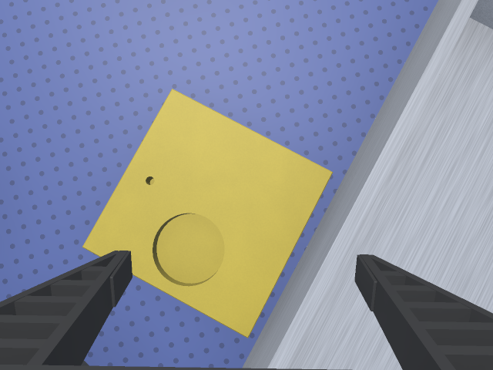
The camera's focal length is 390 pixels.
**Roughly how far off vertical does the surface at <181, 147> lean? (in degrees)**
Roughly 90 deg

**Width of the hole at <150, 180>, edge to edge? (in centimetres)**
Roughly 0.5 cm

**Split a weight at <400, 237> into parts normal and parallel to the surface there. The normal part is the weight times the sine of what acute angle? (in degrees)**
Roughly 90 deg

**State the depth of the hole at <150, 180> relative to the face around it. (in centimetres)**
Roughly 0.9 cm

